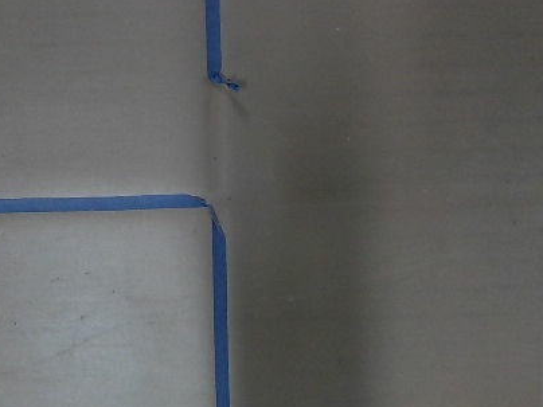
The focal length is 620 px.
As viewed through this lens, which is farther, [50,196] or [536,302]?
[536,302]

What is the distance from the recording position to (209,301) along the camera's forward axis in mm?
452

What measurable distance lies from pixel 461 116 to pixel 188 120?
19.3 centimetres

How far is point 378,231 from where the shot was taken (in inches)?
17.98

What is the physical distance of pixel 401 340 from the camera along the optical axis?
0.47 meters

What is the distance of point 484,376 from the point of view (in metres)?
0.47

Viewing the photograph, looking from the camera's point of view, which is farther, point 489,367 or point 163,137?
point 489,367

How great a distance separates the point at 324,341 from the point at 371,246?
79 millimetres

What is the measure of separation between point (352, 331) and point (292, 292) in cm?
5.4

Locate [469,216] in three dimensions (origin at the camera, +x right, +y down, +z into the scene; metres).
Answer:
(0.143, 0.010, 0.461)

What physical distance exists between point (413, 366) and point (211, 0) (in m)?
0.30

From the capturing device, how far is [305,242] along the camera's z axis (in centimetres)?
45.3

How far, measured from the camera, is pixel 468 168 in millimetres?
457

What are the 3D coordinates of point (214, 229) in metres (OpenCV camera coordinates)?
(-0.041, 0.018, 0.447)

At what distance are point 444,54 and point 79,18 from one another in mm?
255

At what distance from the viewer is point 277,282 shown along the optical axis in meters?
0.45

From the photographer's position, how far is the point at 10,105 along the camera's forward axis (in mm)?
428

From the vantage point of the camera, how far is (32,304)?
44.2 cm

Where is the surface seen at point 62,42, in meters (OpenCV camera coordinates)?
(-0.146, -0.112, 0.427)

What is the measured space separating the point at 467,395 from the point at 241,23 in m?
0.32
